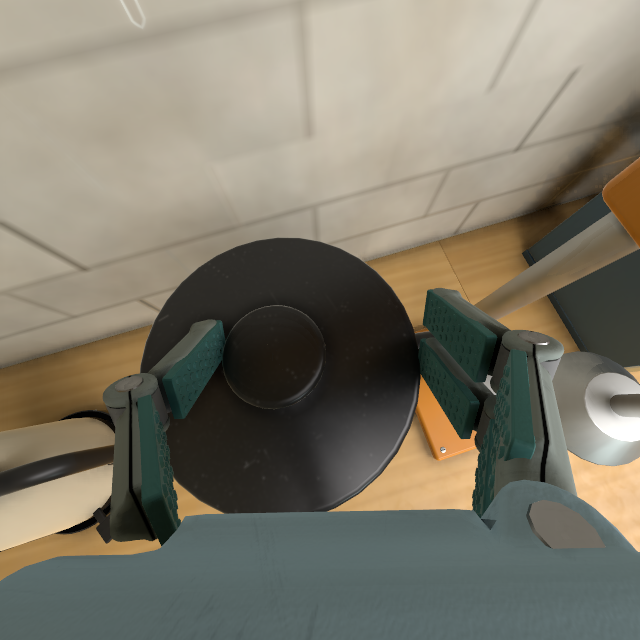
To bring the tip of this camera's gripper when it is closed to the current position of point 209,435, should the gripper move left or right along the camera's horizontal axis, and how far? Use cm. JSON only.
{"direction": "left", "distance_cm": 5.4}

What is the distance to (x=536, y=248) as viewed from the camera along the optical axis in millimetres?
523

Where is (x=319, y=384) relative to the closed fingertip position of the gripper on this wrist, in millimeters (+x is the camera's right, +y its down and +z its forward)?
(-2, 21, 5)

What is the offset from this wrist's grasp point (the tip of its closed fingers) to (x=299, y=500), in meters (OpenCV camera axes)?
(-0.011, 0.070, -0.007)

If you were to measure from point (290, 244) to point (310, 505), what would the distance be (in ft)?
0.438

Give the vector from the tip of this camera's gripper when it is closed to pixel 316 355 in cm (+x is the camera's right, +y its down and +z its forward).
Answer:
(-0.3, 0.6, -0.2)

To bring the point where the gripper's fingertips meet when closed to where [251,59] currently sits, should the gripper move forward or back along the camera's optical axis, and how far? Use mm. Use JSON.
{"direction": "forward", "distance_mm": 71}

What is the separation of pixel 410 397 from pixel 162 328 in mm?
135

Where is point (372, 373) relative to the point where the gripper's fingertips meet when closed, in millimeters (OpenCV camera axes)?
(25, 16, 8)

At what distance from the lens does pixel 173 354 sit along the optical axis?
0.105 meters

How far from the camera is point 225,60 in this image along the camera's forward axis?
7.76 inches

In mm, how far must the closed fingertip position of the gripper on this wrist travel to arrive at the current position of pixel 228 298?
61

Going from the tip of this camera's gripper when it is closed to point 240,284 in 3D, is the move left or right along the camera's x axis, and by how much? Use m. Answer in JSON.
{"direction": "left", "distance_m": 0.046}

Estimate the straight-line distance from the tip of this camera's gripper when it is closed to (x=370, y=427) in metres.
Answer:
0.046

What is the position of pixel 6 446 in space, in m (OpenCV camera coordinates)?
(-0.362, 0.146, 0.318)

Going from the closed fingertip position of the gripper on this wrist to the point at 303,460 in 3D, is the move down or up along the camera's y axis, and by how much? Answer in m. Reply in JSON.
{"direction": "down", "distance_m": 0.055}

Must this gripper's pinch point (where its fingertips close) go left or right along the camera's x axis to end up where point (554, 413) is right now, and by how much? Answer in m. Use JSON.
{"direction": "right", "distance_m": 0.050}

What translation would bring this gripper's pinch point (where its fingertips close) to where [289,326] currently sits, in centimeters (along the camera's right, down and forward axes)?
(-1.6, -0.7, 0.2)

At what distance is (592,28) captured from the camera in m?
0.256

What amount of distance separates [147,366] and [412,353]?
137mm
